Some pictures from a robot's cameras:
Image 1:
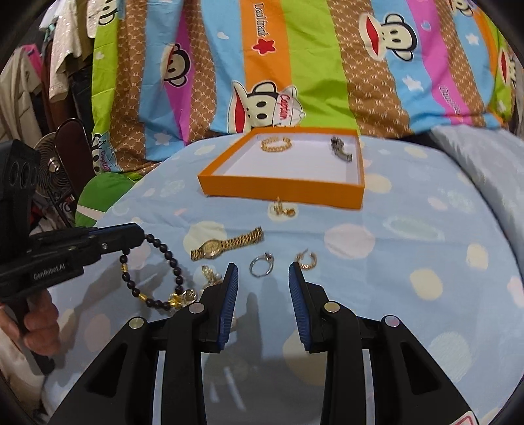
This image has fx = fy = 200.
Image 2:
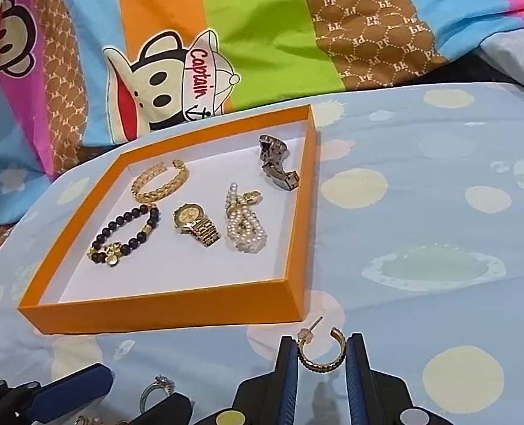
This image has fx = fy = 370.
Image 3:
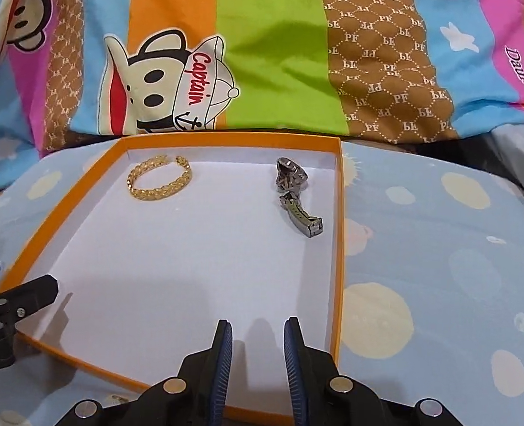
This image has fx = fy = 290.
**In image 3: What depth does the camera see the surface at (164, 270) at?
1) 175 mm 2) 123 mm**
1

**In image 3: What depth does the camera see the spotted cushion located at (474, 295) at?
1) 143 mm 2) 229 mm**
1

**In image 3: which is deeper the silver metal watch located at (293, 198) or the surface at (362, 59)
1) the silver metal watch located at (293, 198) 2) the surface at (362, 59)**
2

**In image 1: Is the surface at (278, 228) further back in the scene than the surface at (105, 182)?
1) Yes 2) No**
2

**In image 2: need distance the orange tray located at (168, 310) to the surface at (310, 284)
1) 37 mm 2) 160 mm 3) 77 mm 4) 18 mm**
3

